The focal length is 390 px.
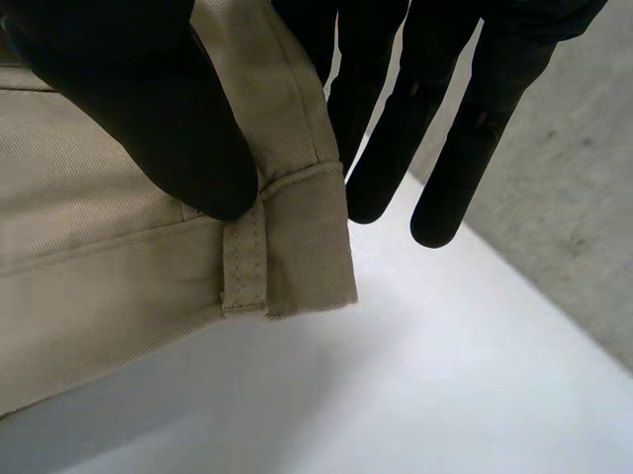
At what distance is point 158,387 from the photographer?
213 millimetres

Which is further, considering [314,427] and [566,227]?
[566,227]

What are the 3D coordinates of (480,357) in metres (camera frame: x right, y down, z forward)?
(0.140, 0.104, 0.324)

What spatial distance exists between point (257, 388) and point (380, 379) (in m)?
0.089

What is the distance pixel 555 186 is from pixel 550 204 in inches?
0.93

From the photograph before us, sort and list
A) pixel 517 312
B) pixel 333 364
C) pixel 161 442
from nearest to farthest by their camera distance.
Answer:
pixel 161 442
pixel 333 364
pixel 517 312

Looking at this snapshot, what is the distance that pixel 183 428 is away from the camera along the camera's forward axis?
203 mm

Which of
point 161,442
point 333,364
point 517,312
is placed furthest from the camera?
point 517,312

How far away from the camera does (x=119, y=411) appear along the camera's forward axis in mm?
197

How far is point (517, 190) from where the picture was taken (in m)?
0.507

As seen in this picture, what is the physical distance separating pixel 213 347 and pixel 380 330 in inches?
5.19

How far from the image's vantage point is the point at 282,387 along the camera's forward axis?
0.791 ft

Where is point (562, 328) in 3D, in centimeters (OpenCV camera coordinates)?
(28.1, 10.7, 43.6)

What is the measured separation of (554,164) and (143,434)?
1.674 feet

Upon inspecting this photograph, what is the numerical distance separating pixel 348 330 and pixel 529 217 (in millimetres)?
339

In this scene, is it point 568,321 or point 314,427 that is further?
point 568,321

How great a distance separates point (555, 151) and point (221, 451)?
0.489m

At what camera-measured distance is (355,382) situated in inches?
10.35

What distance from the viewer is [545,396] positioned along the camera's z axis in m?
0.326

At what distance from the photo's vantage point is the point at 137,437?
0.629ft

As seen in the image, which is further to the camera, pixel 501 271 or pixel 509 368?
pixel 501 271

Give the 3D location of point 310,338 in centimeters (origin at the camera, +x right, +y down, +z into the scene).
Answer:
(-0.2, 7.4, 27.6)

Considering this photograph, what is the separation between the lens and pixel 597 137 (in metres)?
0.445
